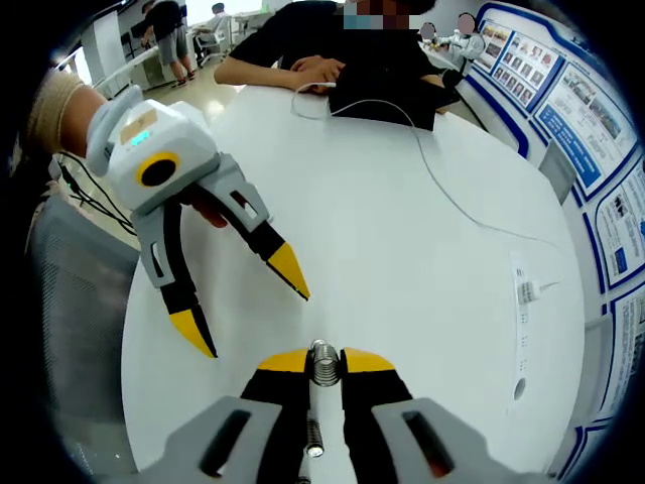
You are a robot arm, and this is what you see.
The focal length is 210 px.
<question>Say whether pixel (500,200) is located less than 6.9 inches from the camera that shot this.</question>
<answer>No</answer>
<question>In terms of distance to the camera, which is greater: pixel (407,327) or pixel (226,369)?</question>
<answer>Pixel (407,327)</answer>
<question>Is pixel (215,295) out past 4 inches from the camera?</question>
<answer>Yes</answer>
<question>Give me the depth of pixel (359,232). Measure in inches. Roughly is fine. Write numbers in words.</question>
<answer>Ten inches</answer>
